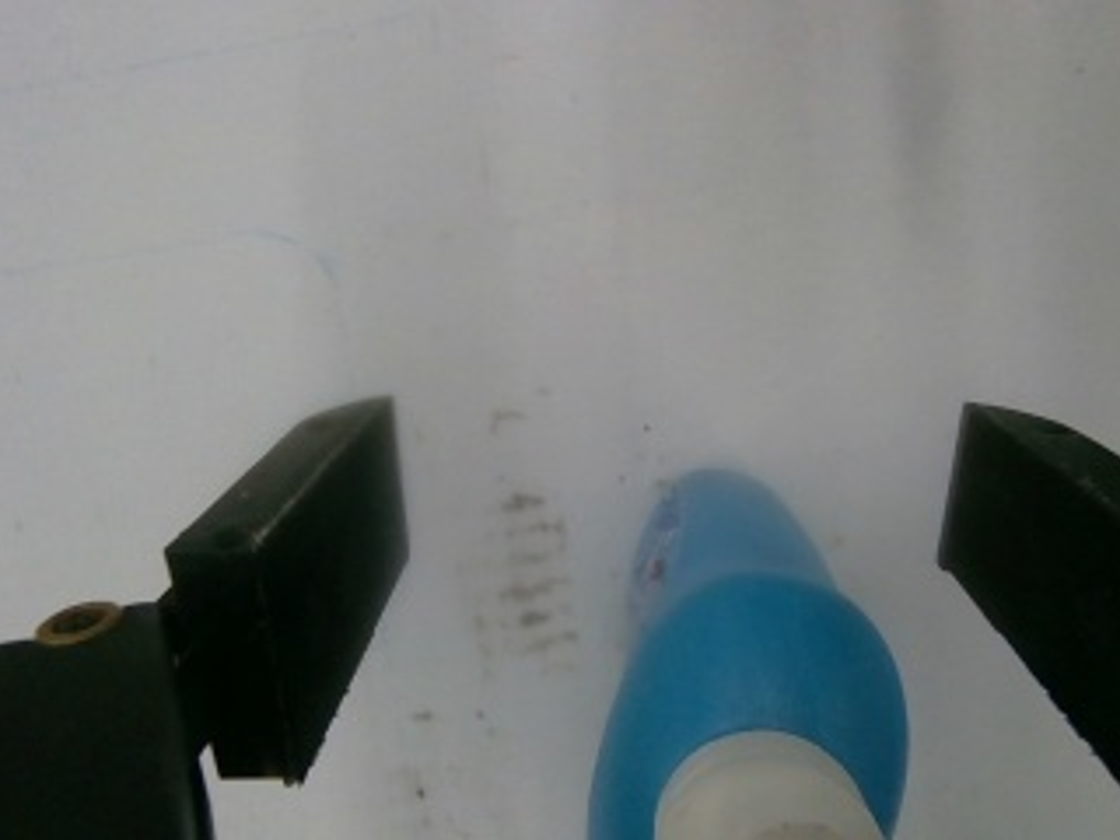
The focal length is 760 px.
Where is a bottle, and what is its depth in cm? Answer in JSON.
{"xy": [754, 663], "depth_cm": 11.9}
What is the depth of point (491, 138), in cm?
28.7
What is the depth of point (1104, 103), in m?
0.268
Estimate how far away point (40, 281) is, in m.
0.305
